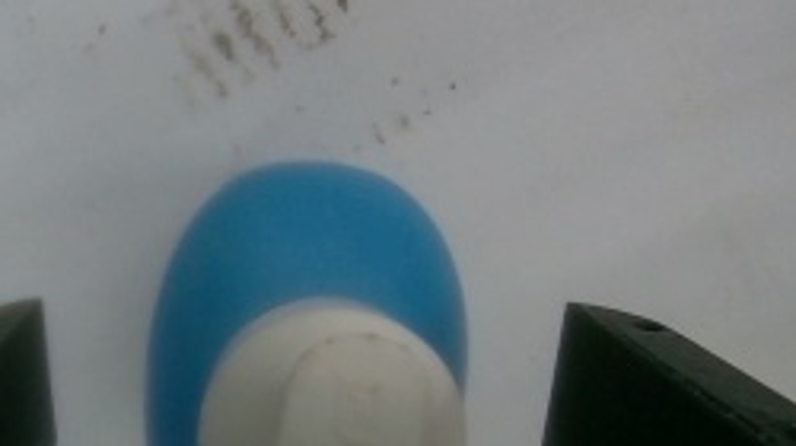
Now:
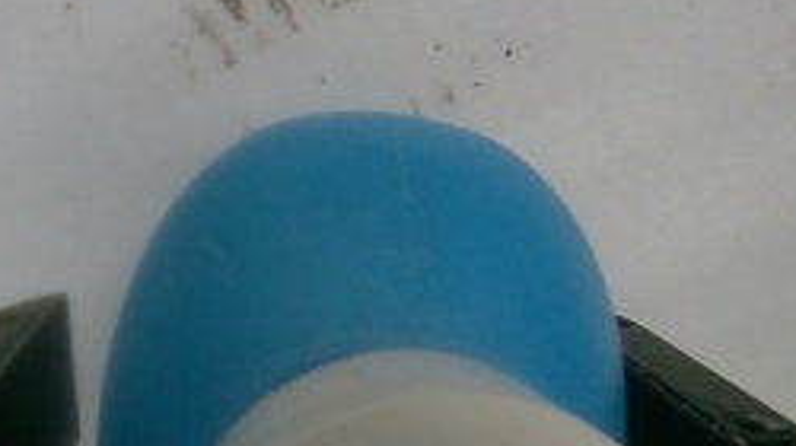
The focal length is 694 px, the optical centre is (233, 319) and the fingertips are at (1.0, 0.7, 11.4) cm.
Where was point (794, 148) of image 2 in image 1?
[690, 167]
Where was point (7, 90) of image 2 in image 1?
[37, 117]
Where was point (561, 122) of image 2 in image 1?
[498, 143]
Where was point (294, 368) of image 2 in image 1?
[262, 308]
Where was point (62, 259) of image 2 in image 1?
[84, 259]
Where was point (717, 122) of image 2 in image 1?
[627, 145]
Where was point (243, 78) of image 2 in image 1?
[234, 107]
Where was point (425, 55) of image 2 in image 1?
[384, 89]
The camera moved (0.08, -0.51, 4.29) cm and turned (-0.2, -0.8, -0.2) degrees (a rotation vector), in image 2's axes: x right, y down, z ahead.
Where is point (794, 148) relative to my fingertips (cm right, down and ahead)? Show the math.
Same point in image 1: (690, 167)
Lens distortion: small
Without the rotation = (690, 167) rotated by (0.2, 0.8, 0.2) degrees = (705, 165)
Parallax in x = 705 − 794 = -89 px
Pixels from centre = 705 − 233 = 472 px
Depth = (focal length × move right − pixels from centre × move ahead) ÷ parallax = (694 × 0.08 − 472 × 4.29) ÷ (-89) = (55.52 − 2024.88) ÷ (-89) = -1969.36 ÷ (-89) = 22.1 cm
Right of the camera ≈ 18.1 cm
Down from the camera ≈ -5.5 cm
From the fingertips = (right, down, depth) − fingertips = (18.1, -5.5, 22.1) − (1.0, 0.7, 11.4) = (17.1, -6.2, 10.7) cm
If I closed now, would that point be between the fingertips? no
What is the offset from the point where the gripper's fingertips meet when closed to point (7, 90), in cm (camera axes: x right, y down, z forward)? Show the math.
Same point in image 1: (37, 117)
Lens distortion: small
Without the rotation = (37, 117) rotated by (0.2, 0.8, 0.2) degrees = (48, 114)
Parallax in x = 48 − 7 = 41 px
Pixels from centre = 48 − 233 = -185 px
Depth = (focal length × move right − pixels from centre × move ahead) ÷ parallax = (694 × 0.08 − (-185) × 4.29) ÷ 41 = (55.52 − (-793.65)) ÷ 41 = 849.17 ÷ 41 = 20.7 cm
Right of the camera = (x − centre x) × depth ÷ focal length = (7 − 233) × 20.7 ÷ 694 = -6.7 cm
Down from the camera = (y − centre y) × depth ÷ focal length = (90 − 319) × 20.7 ÷ 694 = -6.8 cm
From the fingertips = (right, down, depth) − fingertips = (-6.7, -6.8, 20.7) − (1.0, 0.7, 11.4) = (-7.7, -7.5, 9.3) cm
If I closed now, would that point be between the fingertips? no
